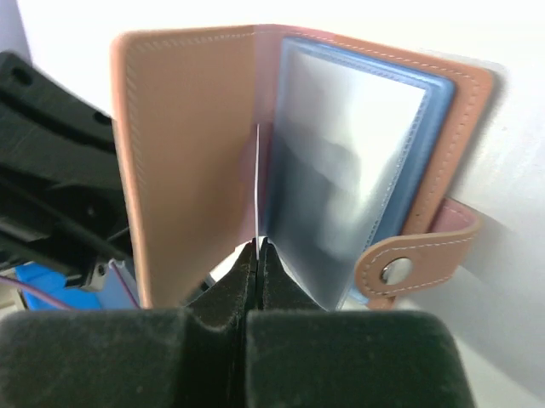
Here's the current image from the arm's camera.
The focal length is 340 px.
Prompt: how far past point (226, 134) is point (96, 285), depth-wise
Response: 4.1 centimetres

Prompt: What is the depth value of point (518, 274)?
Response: 10.3 centimetres

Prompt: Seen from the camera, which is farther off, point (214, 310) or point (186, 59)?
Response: point (186, 59)

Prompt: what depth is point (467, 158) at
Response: 10.3 centimetres

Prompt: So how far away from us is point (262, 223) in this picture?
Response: 17.4 centimetres

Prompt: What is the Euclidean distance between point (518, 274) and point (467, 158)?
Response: 4.0 centimetres

